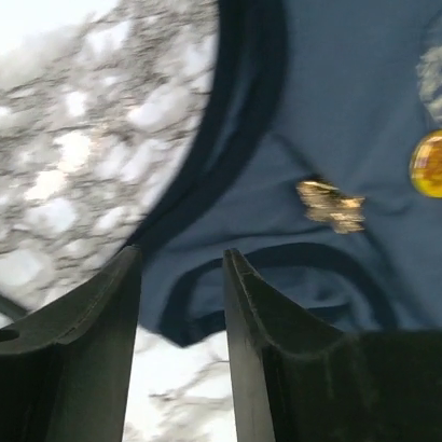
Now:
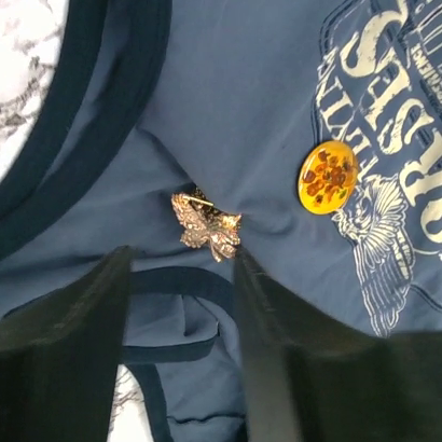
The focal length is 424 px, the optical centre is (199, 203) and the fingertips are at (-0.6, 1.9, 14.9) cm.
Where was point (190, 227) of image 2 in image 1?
[316, 209]
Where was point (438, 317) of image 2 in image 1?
out of view
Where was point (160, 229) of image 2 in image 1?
[291, 211]
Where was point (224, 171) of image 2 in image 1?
[342, 163]
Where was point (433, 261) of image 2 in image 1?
out of view
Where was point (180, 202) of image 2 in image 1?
[306, 188]
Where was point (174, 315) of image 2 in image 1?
[306, 283]
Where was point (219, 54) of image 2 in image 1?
[331, 68]
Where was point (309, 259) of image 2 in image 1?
[432, 237]
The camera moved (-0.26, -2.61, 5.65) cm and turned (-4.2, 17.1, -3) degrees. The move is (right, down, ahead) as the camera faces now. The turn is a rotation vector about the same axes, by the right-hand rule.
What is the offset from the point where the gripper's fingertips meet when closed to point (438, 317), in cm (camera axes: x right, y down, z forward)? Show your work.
In image 1: out of view, so can't triangulate
Depth by eye ≈ 32.5 cm
Right of the camera ≈ 18.6 cm
Down from the camera ≈ 8.9 cm
Offset = (right, down, depth) − fingertips = (18.6, 8.9, 32.5) − (-0.6, 1.9, 14.9) = (19.2, 7.0, 17.6) cm
Would the fingertips close on that exact spot? no
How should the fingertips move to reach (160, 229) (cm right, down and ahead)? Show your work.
In image 1: (291, 211)
Lens distortion: small
With the camera's turn undone = (291, 211) rotated by (4.2, -17.1, 3) degrees = (163, 181)
Shift in y = 181 − 229 = -48 px
Pixels from centre = 181 − 203 = -22 px
Depth = (focal length × move down − pixels from centre × move ahead) ÷ shift = (424 × (-2.61) − (-22) × 5.65) ÷ (-48) = (-1106.64 − (-124.3)) ÷ (-48) = -982.34 ÷ (-48) = 20.5 cm
Right of the camera = (x − centre x) × depth ÷ focal length = (160 − 199) × 20.5 ÷ 424 = -1.9 cm
Down from the camera = (y − centre y) × depth ÷ focal length = (229 − 203) × 20.5 ÷ 424 = 1.3 cm
Offset = (right, down, depth) − fingertips = (-1.9, 1.3, 20.5) − (-0.6, 1.9, 14.9) = (-1.3, -0.6, 5.6) cm
Would the fingertips close on that exact spot? no
